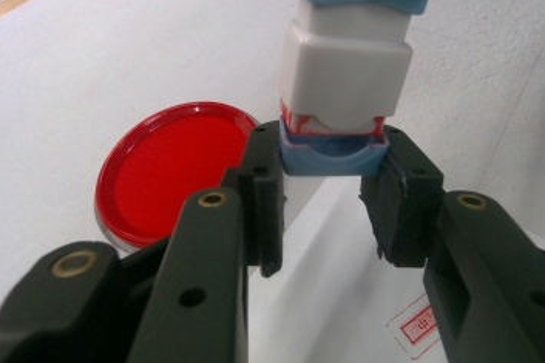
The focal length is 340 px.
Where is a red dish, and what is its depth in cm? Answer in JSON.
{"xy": [165, 166], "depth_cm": 14.9}
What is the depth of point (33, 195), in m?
0.169
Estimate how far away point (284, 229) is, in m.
0.138
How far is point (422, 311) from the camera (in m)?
0.114
